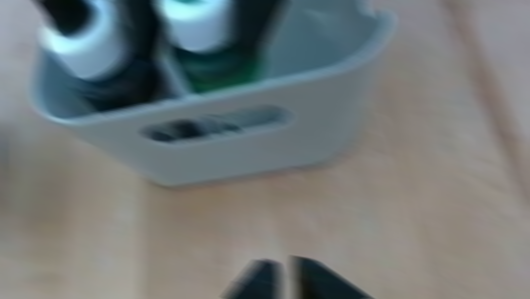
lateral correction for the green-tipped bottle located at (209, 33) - left
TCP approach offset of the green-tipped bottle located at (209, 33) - 3.3 cm
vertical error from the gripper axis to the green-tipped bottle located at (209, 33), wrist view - 6.4 cm up
